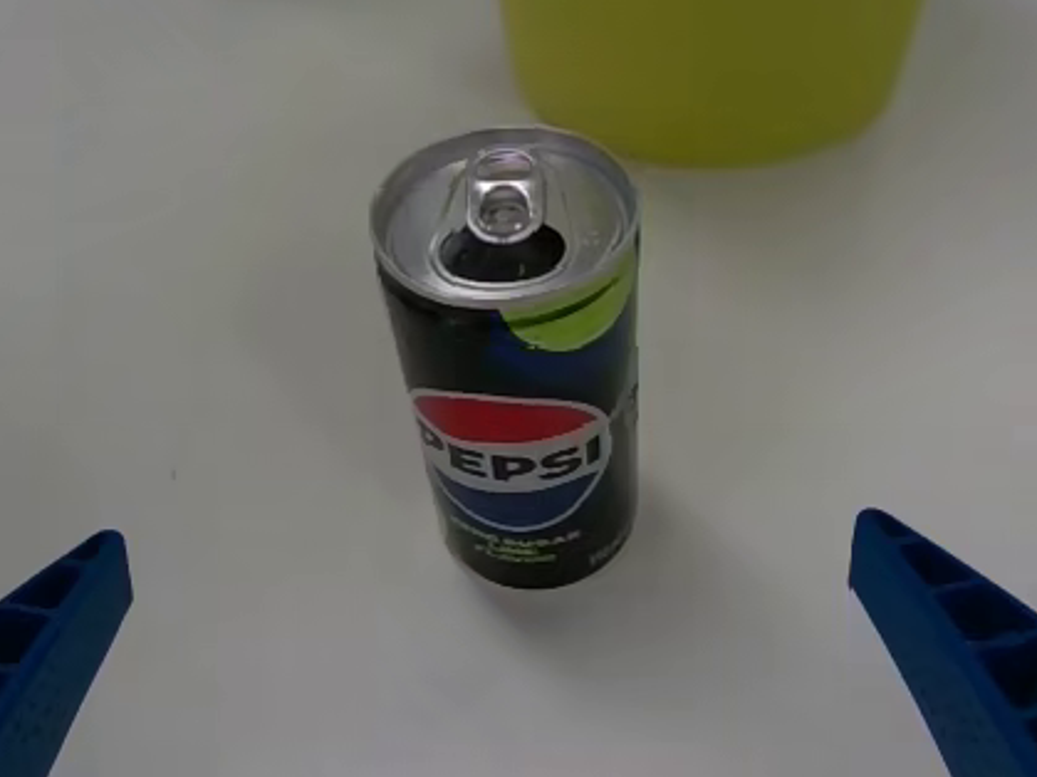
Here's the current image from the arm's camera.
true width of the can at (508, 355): 5 cm
